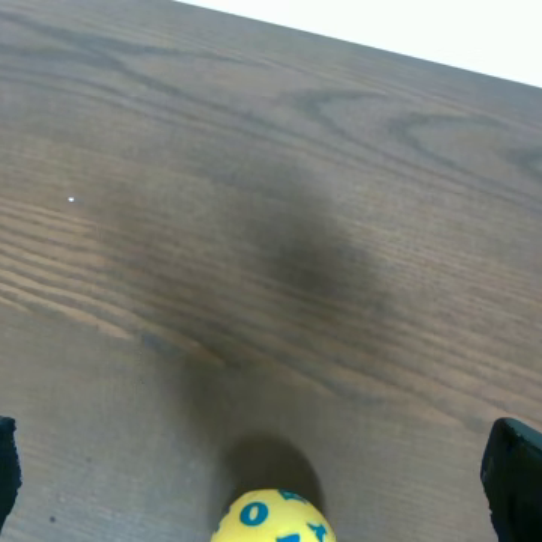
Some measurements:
The yellow ball is at a depth of 9.2 inches.
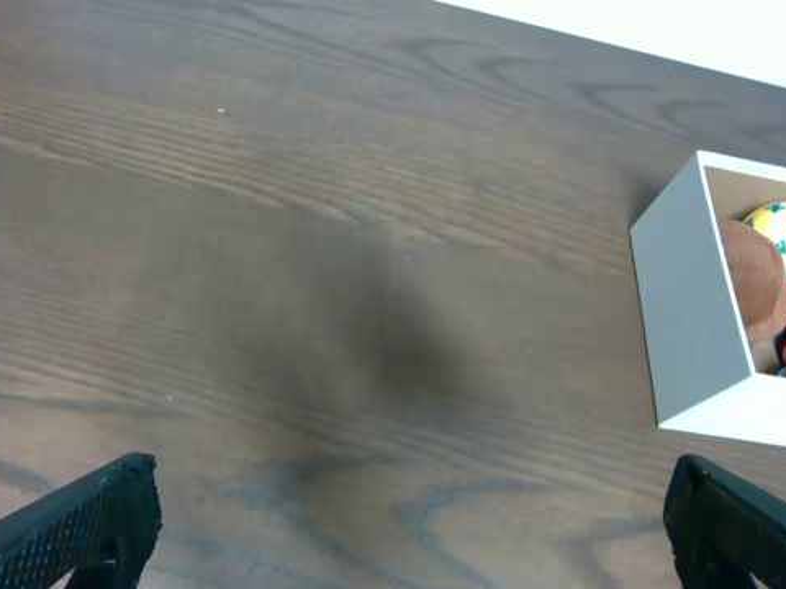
The box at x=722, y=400 is at a depth of 13.4 inches.
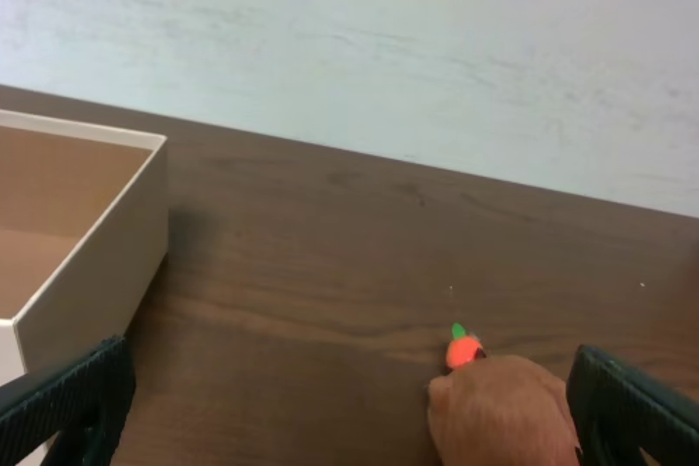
The box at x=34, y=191 is at a depth of 13.2 inches.
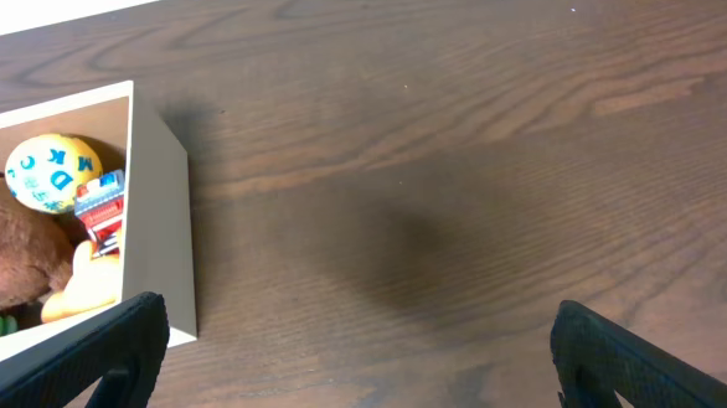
The yellow ball is at a depth of 11.8 inches.
